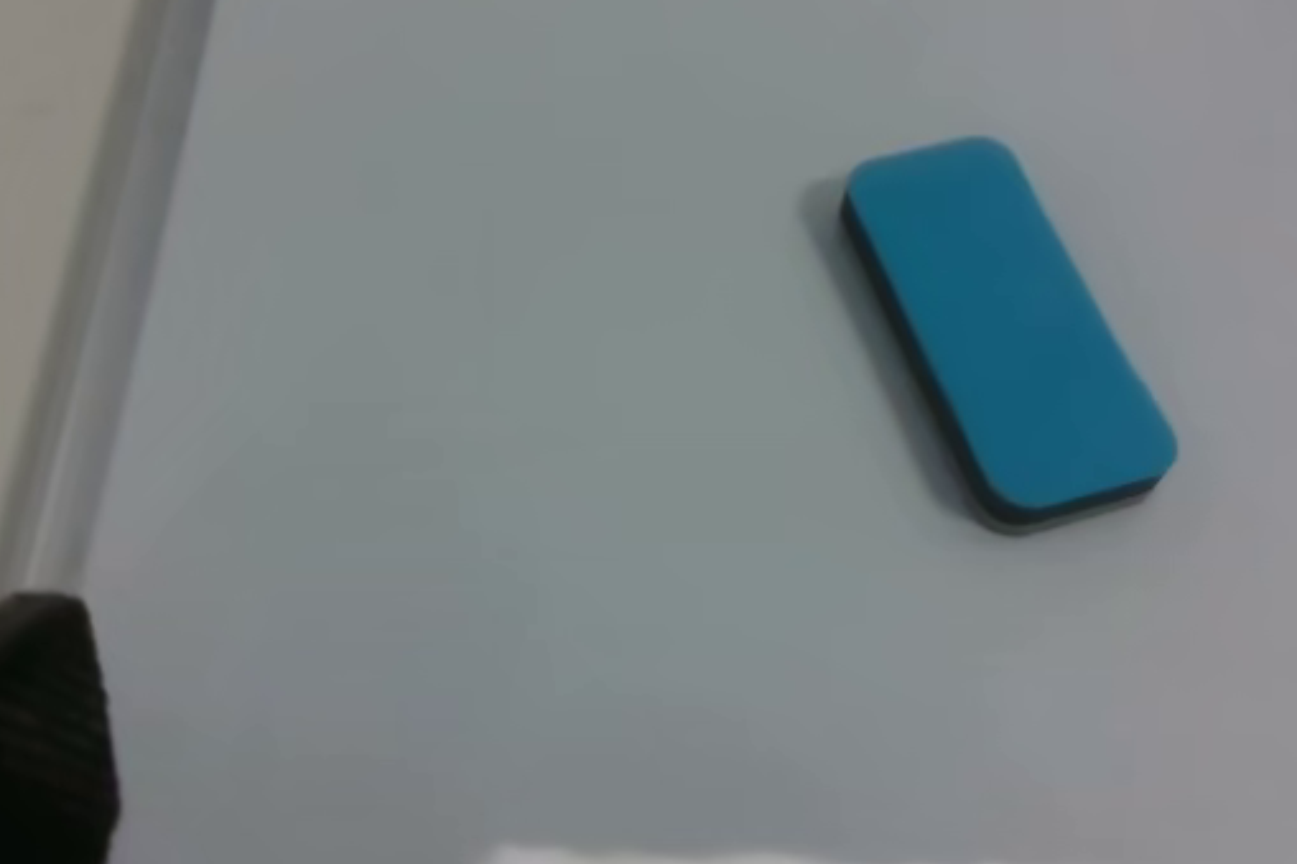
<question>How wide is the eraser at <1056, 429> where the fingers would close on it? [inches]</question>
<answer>1.9 inches</answer>
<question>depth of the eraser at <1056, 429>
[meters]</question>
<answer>0.379 meters</answer>
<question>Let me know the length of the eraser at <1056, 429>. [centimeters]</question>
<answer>11.0 centimeters</answer>
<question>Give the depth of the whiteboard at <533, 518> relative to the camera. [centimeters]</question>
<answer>38.1 centimeters</answer>
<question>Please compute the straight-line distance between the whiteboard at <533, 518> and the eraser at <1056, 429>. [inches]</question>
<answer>5.1 inches</answer>
